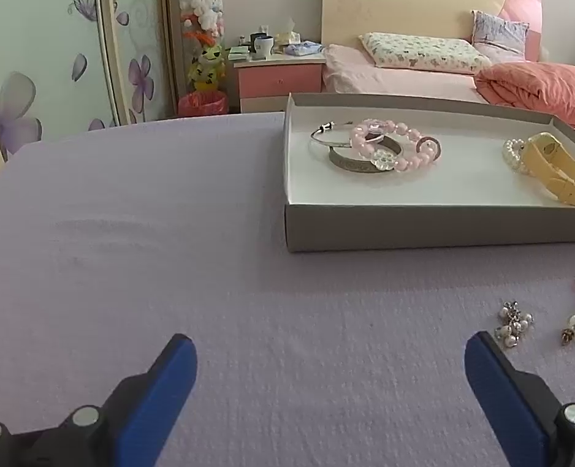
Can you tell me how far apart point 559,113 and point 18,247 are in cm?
144.9

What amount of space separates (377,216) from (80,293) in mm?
189

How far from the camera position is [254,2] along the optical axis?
186.8cm

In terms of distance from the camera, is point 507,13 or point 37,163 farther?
point 507,13

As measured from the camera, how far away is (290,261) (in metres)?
0.23

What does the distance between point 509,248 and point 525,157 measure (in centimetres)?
12.9

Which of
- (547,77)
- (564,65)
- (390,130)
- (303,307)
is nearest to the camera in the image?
(303,307)

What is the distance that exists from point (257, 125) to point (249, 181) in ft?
0.38

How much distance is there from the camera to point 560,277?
0.20 m

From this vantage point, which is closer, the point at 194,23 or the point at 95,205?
the point at 95,205

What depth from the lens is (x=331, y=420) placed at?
14.7cm

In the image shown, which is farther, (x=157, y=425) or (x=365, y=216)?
(x=365, y=216)

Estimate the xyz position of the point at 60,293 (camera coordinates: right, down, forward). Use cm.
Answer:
(-14.8, 3.8, 21.0)

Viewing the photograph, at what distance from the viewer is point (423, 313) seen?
19.0 cm

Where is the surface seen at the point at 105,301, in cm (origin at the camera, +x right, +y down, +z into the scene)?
(-11.0, 4.0, 20.5)

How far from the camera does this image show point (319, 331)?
18.5cm

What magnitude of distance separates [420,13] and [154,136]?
2106 millimetres

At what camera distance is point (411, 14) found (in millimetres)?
1863

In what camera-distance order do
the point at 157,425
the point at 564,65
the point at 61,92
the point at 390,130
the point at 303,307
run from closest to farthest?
the point at 157,425
the point at 303,307
the point at 390,130
the point at 61,92
the point at 564,65

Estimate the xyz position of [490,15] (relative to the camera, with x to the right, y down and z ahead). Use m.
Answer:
(1.175, -1.334, 1.748)

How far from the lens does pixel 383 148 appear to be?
333mm

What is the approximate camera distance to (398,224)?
0.21 meters

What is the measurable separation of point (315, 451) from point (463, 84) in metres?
1.79
